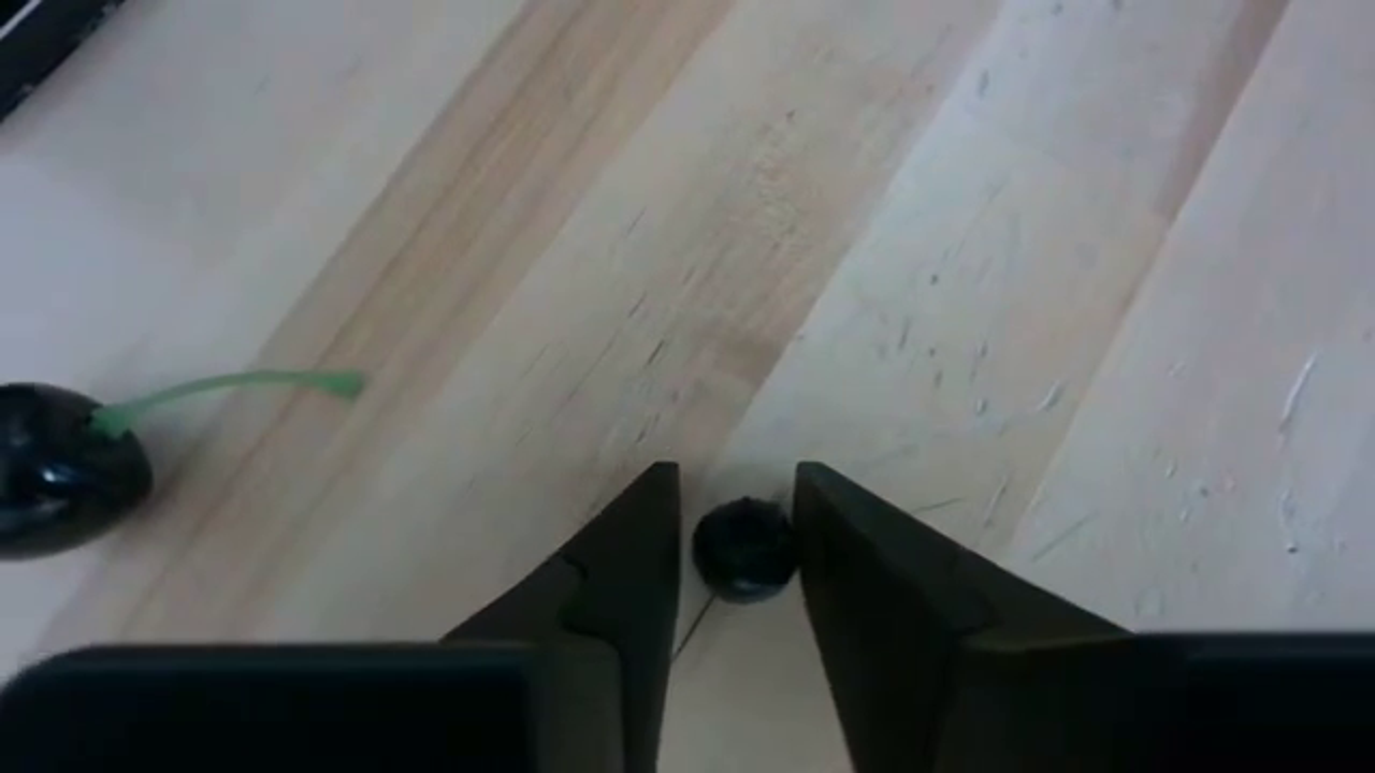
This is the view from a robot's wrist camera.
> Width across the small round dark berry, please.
Approximately 1.5 cm
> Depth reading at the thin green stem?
Approximately 10.7 cm
